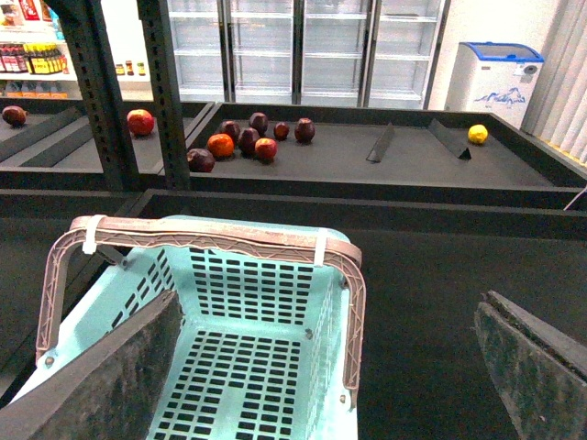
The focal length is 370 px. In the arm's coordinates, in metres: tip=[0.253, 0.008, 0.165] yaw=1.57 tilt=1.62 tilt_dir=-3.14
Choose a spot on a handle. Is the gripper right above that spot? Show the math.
Handle: at (129, 233)
Spot straight below the gripper: below the picture
Gap right in the picture ≈ -0.153 m
Gap up in the picture ≈ 0.208 m
Picture right, in the arm's axes = (cos(yaw), sin(yaw)) = (cos(1.57), sin(1.57)) = (0.001, 1.000)
Picture up, in the arm's axes = (-sin(yaw), cos(yaw)) = (-1.000, 0.001)
Move = gap right · picture right + gap up · picture up = -0.153 · (0.001, 1.000) + 0.208 · (-1.000, 0.001) = (-0.208, -0.153) m
Target = tip + move = (0.253, 0.008) + (-0.208, -0.153) = (0.045, -0.145) m
Distance to move = √((-0.208)² + (-0.153)²) = 0.258 m
Lined up (within 0.02 m)? 0.258 ≥ 0.02, so no
